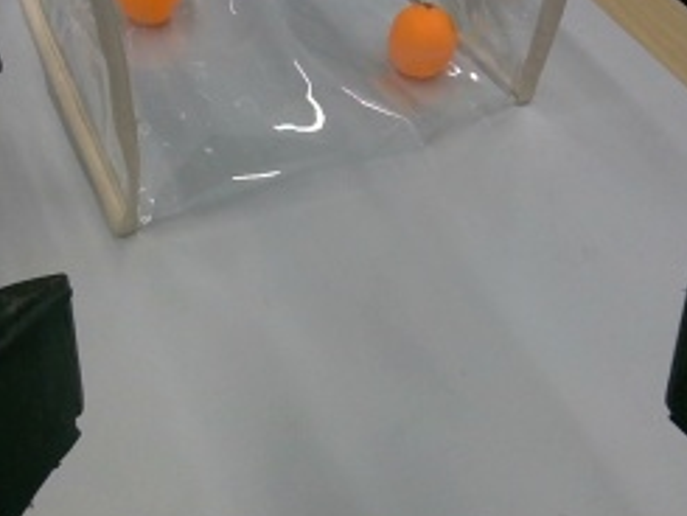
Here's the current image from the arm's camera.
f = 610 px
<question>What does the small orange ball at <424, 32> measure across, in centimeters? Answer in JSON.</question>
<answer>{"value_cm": 4}</answer>
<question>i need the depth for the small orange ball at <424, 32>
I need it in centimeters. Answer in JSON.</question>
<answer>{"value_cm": 33}</answer>
